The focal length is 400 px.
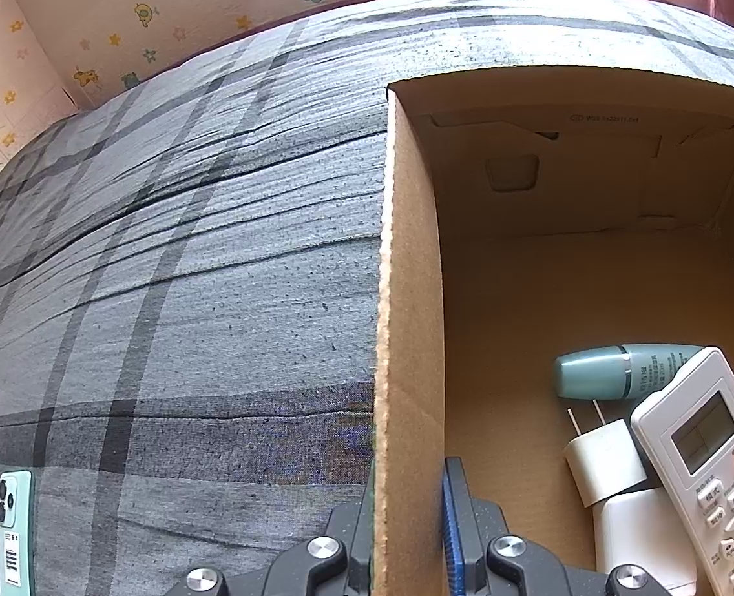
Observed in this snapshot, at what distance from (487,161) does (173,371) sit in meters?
0.236

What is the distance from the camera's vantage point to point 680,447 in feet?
0.316

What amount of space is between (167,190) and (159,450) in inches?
12.07

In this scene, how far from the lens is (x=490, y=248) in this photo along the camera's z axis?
9.22 inches

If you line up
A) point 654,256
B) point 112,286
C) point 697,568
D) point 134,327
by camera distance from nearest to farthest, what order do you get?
point 697,568 < point 654,256 < point 134,327 < point 112,286

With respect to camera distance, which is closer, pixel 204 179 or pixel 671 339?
pixel 671 339

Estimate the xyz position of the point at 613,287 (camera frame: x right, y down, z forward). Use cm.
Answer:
(13.9, -1.1, 19.6)

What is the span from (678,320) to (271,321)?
0.246 meters

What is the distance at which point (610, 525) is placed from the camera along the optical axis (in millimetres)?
111

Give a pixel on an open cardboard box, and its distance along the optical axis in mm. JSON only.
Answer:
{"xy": [406, 323], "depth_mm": 103}

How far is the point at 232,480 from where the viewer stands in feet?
0.625

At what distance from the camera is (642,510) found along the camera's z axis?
0.108 m

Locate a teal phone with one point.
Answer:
[17,555]

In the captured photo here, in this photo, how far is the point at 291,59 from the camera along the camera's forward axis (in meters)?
0.543

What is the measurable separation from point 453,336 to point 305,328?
8.8 centimetres

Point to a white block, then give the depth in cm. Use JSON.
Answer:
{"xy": [645, 536], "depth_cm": 10.1}

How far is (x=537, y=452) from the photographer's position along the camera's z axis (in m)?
0.158

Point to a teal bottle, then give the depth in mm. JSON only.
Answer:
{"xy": [619, 371], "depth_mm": 147}

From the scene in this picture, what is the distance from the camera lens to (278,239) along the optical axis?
0.968 ft

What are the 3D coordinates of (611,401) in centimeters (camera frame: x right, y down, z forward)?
(11.4, 4.5, 15.6)

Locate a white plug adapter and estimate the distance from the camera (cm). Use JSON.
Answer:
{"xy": [607, 465], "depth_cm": 12.5}

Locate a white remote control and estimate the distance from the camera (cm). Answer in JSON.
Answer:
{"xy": [723, 484], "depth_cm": 8.6}

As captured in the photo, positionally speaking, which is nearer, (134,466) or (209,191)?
(134,466)
